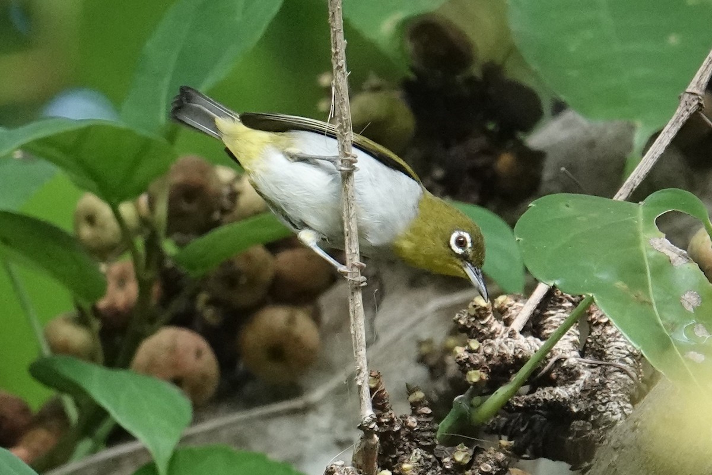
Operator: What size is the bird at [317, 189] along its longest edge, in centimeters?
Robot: 10.1 cm
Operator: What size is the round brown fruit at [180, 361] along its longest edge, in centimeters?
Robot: 2.7 cm
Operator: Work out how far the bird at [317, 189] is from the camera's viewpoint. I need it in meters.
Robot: 0.297 m
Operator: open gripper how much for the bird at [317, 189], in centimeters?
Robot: 3.5 cm
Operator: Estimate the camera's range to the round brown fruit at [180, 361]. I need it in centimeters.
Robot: 32.4 cm
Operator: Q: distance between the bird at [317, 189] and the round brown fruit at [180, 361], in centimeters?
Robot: 7.3 cm
